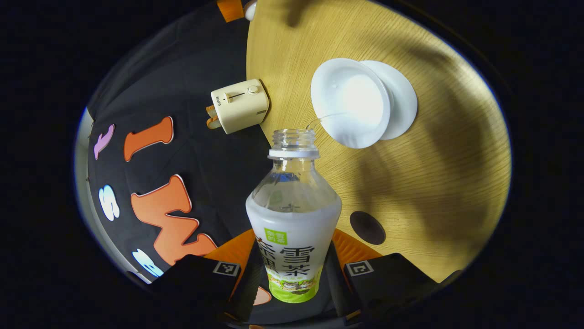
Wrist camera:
Q: How far would I have to move to get from the surface at x=334, y=145 to the surface at x=268, y=96 in a straight line (centimeters)?
A: 26.7 cm
Q: How far is the surface at x=231, y=111 from where the picture was taken (centimeters)?
A: 34.7 cm
Q: Now find how far the surface at x=284, y=83 is from the surface at x=285, y=110. I need it in centimeters.
A: 8.0 cm
Q: which is deeper the surface at x=268, y=96 or the surface at x=284, y=83
A: The surface at x=268, y=96
